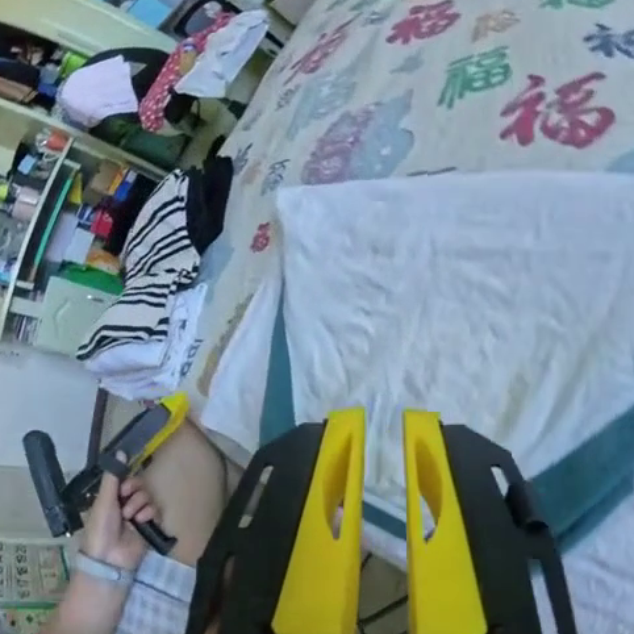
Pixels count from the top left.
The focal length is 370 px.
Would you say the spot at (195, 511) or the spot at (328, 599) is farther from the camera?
the spot at (195, 511)

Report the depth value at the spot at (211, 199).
~66.6 centimeters

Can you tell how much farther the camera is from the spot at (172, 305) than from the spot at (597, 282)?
~36.2 centimeters

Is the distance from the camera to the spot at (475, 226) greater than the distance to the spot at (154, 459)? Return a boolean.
false

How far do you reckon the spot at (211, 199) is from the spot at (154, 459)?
~44.7 centimeters

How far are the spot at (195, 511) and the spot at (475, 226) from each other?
~43.7 centimeters

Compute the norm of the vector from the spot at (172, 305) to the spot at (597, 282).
~54.1 centimeters

